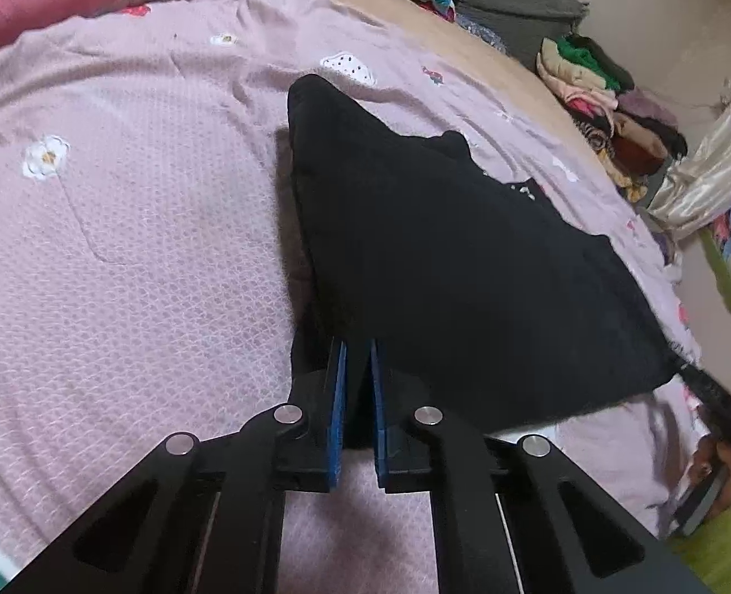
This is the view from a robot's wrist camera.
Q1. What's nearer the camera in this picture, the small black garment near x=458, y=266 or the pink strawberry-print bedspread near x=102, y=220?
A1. The pink strawberry-print bedspread.

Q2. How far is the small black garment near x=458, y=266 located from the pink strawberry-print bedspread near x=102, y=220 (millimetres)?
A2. 199 mm.

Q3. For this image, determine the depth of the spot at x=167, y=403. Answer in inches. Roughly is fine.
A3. 4 in.

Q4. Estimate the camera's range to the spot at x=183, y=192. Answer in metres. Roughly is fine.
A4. 0.16 m.

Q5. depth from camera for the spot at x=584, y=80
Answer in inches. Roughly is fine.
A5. 47 in.

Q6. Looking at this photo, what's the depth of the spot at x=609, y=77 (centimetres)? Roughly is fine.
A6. 117 cm.

